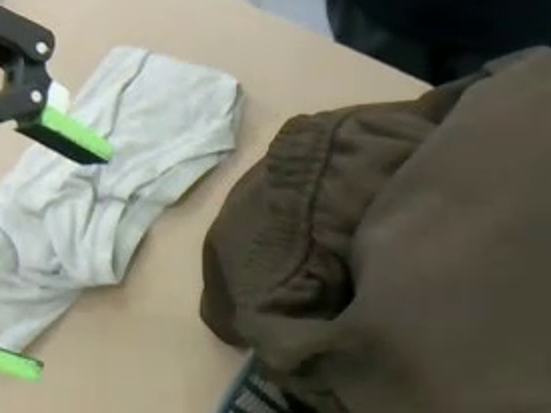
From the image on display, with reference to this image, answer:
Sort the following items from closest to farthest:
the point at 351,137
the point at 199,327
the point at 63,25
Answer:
1. the point at 351,137
2. the point at 199,327
3. the point at 63,25

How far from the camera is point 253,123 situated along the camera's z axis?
0.707 meters

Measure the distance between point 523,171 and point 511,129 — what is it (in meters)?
0.027

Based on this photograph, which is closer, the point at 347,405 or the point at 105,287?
the point at 347,405

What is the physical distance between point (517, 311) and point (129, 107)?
1.565ft

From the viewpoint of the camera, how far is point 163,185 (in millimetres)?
674

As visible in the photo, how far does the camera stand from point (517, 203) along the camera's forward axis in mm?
358

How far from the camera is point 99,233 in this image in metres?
0.654

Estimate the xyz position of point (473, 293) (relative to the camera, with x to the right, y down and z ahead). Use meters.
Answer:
(0.096, 0.042, 0.344)

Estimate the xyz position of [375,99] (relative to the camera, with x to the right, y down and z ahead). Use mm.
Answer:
(94, -104, 695)

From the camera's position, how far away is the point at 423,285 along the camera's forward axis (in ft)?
1.126

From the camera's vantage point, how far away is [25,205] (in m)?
0.679

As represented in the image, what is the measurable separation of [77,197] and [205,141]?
131 millimetres

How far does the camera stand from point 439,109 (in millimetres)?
483

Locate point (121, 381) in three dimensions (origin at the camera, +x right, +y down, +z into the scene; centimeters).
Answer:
(-13.7, 14.8, 61.4)

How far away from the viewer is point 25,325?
2.113ft

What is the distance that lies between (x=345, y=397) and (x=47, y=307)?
1.237 ft

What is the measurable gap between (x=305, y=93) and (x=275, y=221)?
301mm

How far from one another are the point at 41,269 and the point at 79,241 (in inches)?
1.69

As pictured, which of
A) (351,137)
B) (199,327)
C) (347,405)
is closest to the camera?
(347,405)

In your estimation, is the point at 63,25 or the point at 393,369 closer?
the point at 393,369

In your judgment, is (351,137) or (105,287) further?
(105,287)

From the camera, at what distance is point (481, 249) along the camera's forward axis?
34.9 centimetres
